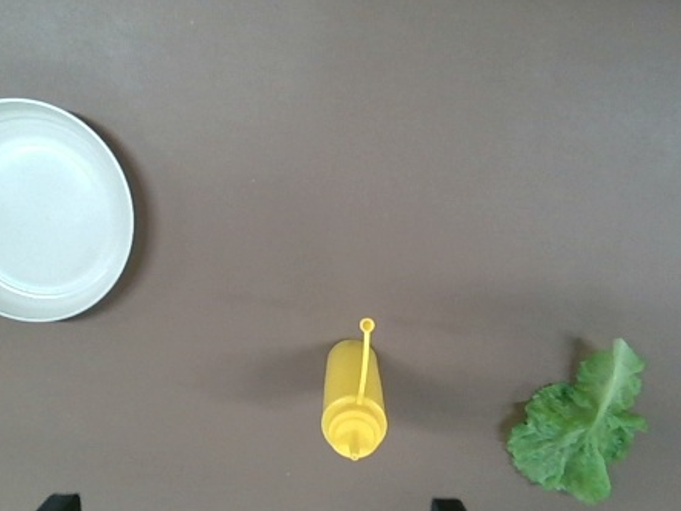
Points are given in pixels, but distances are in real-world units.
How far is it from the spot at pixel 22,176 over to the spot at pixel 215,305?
21.2 cm.

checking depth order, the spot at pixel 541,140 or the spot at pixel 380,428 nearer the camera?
The spot at pixel 380,428.

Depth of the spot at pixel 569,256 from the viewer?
55.1 cm.

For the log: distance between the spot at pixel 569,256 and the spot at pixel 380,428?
25.1 cm.

